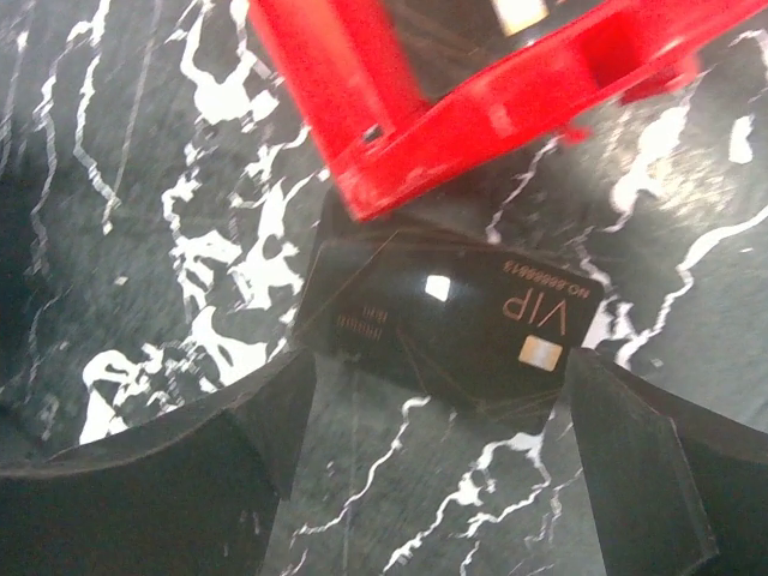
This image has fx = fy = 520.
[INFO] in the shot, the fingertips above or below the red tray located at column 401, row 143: Below.
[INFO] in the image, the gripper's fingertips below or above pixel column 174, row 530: Above.
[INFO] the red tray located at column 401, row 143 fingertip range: 7.9 centimeters.
